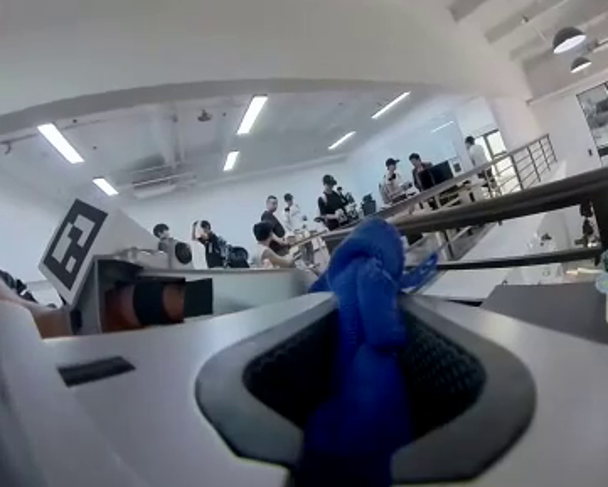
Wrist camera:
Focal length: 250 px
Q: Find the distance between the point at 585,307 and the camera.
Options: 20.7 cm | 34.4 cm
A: 34.4 cm
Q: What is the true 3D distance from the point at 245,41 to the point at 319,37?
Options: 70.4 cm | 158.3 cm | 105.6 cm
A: 70.4 cm
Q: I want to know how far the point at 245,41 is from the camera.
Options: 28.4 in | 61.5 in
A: 61.5 in
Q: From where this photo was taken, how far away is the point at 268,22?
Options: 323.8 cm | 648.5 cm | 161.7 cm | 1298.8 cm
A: 161.7 cm
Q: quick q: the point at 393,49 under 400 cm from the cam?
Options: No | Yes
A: Yes
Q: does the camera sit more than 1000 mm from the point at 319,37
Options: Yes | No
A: Yes
